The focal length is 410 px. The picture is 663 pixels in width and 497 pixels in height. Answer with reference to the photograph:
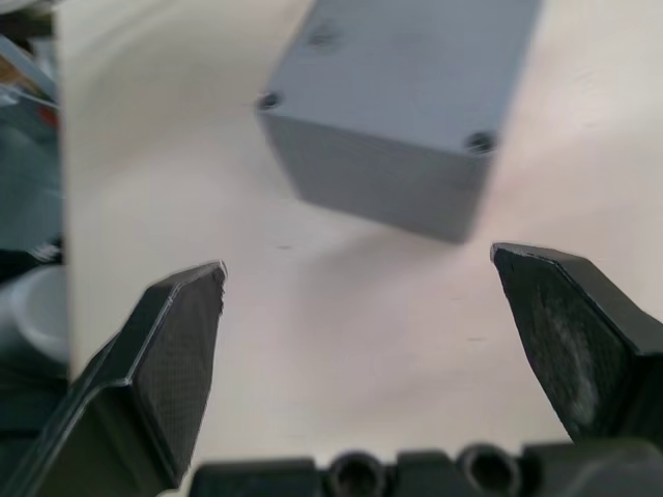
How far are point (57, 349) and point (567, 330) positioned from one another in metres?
0.327

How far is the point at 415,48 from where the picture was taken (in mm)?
123

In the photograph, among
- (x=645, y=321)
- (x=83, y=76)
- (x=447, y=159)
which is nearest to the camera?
(x=645, y=321)

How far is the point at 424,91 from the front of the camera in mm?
115

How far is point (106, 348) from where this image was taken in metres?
0.065

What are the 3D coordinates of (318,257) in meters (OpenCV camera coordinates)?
(-0.005, 0.004, 0.161)

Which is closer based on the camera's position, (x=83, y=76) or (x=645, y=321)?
(x=645, y=321)

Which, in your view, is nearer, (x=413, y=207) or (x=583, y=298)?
(x=583, y=298)

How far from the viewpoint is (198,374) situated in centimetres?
8.0

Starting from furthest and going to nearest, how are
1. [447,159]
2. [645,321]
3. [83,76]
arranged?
[83,76] > [447,159] > [645,321]

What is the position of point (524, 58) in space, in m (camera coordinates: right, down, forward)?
(0.055, -0.054, 0.114)

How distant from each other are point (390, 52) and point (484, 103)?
0.111 ft

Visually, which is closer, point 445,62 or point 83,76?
point 445,62

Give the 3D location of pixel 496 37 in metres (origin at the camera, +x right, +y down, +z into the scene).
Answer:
(0.049, -0.062, 0.119)

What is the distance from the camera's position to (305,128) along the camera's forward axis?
12.1 cm

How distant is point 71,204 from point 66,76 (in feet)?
0.321

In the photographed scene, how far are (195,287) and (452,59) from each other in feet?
0.317

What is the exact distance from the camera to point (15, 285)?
11.57 inches

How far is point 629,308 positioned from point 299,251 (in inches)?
4.57

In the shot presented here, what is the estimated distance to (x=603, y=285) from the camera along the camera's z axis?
0.070 metres

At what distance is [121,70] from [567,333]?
0.853 feet

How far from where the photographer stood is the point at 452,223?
0.453 feet

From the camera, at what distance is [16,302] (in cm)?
28.2
